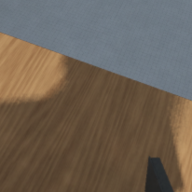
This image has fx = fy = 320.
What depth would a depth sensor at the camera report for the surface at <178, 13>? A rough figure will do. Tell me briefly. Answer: It's 166cm away.
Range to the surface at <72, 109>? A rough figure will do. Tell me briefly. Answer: Depth: 18cm.
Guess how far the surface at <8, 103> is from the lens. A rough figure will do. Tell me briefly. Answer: The depth is 17cm.
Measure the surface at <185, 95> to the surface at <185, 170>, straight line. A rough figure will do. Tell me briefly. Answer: Straight line: 125cm.
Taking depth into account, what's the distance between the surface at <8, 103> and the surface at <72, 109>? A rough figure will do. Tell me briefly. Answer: roughly 4cm
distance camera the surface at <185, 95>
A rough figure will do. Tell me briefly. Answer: The camera is 137cm from the surface at <185, 95>.
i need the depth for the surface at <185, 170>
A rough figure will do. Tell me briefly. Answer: I'd estimate 17cm.
